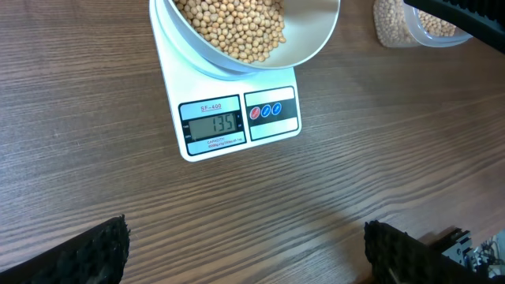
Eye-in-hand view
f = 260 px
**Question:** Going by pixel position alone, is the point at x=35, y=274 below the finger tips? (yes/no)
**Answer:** Yes

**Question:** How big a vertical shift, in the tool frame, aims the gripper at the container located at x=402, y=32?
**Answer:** Up by 0.054 meters

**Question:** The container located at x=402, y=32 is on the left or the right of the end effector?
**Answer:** Right

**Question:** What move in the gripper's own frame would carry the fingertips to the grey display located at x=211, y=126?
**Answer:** Left by 0.044 meters / down by 0.033 meters / forward by 0.182 meters

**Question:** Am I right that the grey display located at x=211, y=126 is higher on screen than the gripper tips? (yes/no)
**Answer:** Yes

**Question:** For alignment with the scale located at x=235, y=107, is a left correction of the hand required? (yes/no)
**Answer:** Yes

